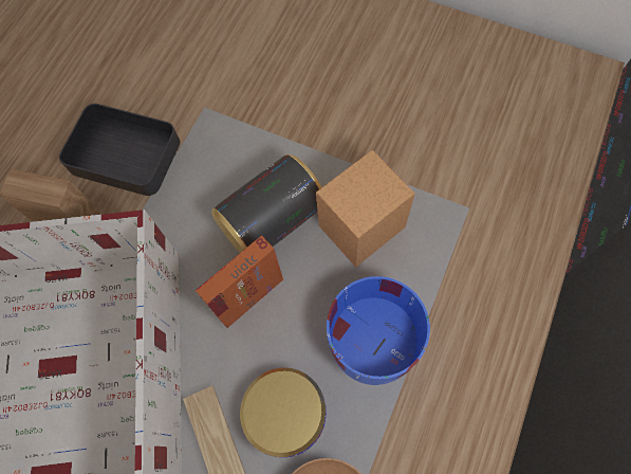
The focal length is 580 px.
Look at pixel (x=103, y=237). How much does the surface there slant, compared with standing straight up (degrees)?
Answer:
0°.
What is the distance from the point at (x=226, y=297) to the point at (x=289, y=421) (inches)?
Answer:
5.3 inches.
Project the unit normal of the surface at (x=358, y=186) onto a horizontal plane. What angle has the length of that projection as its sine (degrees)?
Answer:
0°.
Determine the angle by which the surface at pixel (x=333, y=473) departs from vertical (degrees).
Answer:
37°.
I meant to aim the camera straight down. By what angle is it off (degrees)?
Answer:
21°.
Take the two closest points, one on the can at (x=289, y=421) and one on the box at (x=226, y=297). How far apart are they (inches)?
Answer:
2.7 inches.
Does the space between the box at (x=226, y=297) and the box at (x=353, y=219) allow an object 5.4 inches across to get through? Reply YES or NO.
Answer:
NO.
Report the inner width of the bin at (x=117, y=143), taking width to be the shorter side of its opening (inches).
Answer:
3.4 inches.
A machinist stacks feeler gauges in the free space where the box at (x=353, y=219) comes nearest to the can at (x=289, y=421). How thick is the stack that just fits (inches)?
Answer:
5.3 inches.
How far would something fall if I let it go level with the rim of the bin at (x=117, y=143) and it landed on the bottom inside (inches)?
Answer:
1.0 inches.
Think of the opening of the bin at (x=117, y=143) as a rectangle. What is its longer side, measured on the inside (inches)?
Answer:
4.5 inches.
